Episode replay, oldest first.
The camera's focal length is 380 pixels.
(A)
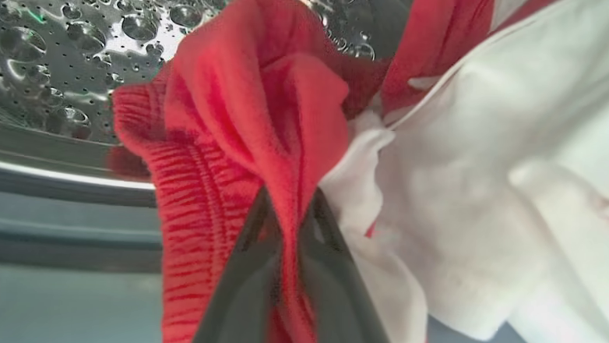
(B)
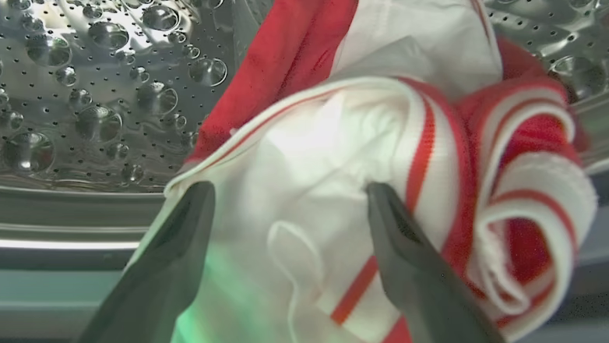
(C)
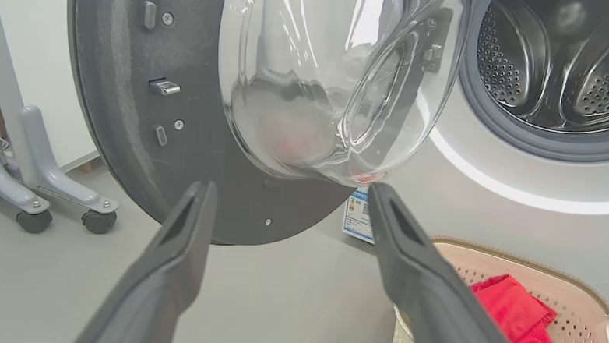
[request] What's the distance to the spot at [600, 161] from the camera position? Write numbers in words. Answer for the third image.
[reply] five hundred thirty-seven millimetres
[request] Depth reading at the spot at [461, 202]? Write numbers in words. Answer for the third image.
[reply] six hundred forty millimetres
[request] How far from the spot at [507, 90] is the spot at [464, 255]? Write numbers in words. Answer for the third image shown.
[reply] two hundred seventy-seven millimetres
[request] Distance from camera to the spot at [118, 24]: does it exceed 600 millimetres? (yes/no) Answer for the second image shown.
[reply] no
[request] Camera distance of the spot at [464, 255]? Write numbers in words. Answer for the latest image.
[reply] six hundred thirty-seven millimetres
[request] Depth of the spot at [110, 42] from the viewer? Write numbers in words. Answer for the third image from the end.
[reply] two hundred seventy millimetres
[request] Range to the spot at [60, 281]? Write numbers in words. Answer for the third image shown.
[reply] five hundred forty-six millimetres
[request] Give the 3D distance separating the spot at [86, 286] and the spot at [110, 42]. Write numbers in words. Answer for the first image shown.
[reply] two hundred nine millimetres
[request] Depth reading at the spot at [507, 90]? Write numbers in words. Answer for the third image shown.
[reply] six hundred millimetres
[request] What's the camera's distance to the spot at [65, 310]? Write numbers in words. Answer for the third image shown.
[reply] five hundred seventeen millimetres
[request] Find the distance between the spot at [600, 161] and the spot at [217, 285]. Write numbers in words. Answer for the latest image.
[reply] six hundred ten millimetres
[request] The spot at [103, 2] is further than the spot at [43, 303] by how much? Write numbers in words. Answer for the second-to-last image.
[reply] one hundred forty-seven millimetres
